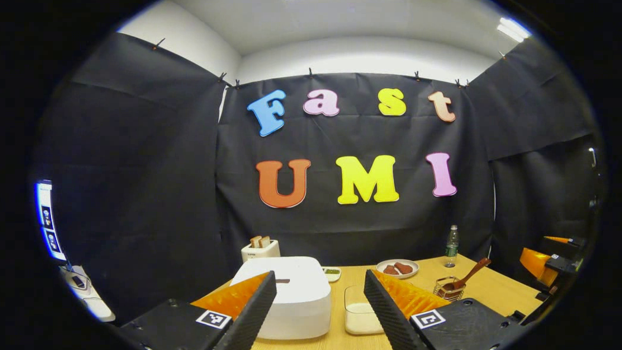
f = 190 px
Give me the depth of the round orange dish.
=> Not in frame.
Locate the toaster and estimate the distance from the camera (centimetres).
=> 260,248, 66.9 cm
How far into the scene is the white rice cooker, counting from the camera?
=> 28.4 cm.
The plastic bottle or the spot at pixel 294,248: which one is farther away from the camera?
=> The spot at pixel 294,248.
